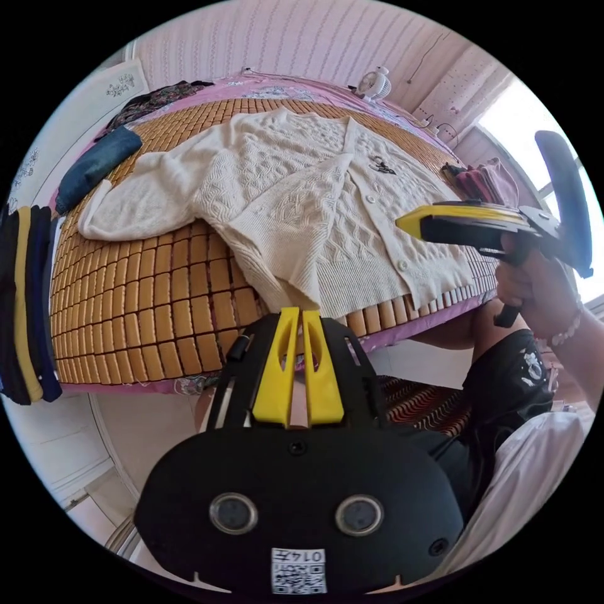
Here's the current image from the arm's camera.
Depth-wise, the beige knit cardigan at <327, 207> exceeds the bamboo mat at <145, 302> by 0.08 m.
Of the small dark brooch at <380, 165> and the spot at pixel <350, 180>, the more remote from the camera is the small dark brooch at <380, 165>.
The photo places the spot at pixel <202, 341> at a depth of 0.19 m.
